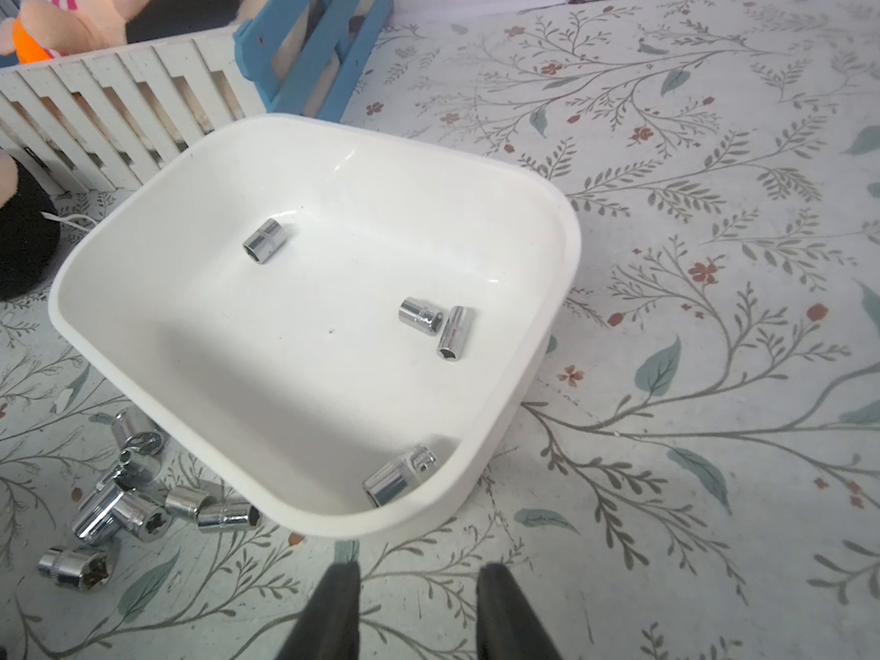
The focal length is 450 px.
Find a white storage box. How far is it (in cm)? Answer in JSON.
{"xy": [569, 236], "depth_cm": 17.0}
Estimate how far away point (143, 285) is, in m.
0.274
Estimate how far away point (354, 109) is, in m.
0.392
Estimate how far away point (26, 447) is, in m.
0.265
